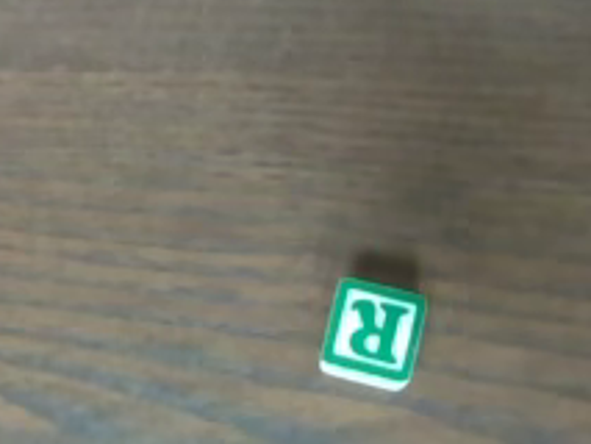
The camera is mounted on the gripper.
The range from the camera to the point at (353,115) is 13.7 inches.
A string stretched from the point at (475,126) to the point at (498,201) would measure 1.2 inches.
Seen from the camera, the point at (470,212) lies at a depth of 13.3 inches.
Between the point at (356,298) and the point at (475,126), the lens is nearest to the point at (356,298).
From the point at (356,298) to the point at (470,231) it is 2.4 inches.
